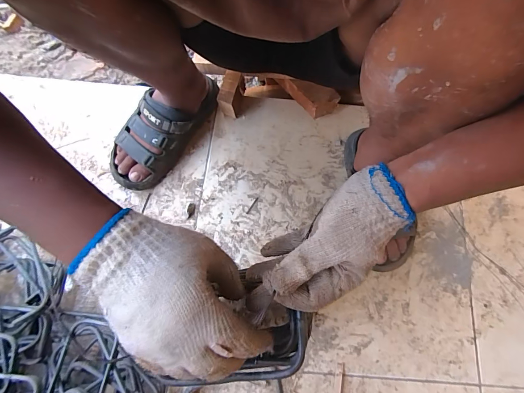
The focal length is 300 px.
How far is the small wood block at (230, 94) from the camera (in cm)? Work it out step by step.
Edges: (234, 71), (227, 117)
True span ≈ 9.2 cm
Span in the image = sqrt((234 - 227)^2 + (117 - 71)^2) = 47 px
Distance = focal length * true span / span in the image = 300 * 9.2 / 47 = 58.7 cm
